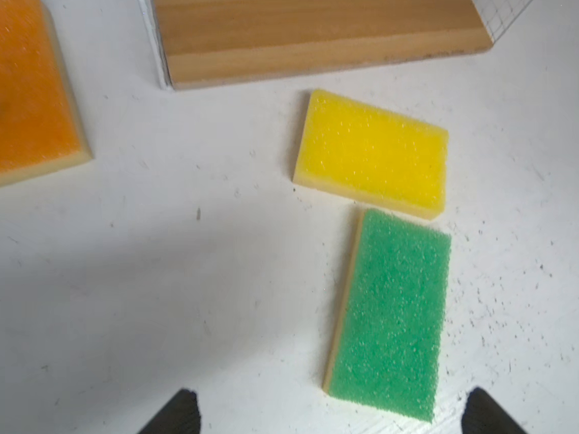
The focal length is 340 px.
If the photo is rotated 180 degrees, on which side of the orange sponge at pixel (0,111) does the yellow sponge at pixel (372,155) appear, right or left?
a: right
b: left
=> b
Which way does the green sponge at pixel (383,365) slide in the picture if it's pulled away from the orange sponge at pixel (0,111), right or left?
a: right
b: left
=> a
If you were aiming the camera, would you swing it left or right to put the green sponge at pixel (383,365) dead centre?
a: left
b: right
=> b
